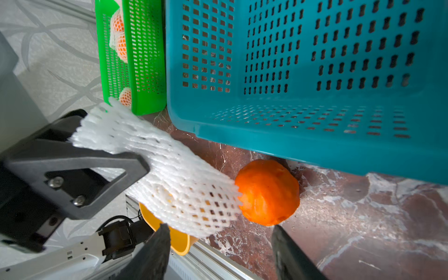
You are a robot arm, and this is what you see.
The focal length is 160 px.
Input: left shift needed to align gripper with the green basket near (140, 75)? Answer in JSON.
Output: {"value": true}
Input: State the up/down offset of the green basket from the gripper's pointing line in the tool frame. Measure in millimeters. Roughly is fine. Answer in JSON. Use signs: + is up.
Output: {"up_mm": 55}
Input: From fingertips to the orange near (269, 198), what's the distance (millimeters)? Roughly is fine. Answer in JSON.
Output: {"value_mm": 83}
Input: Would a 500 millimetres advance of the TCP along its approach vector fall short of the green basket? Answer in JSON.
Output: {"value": false}
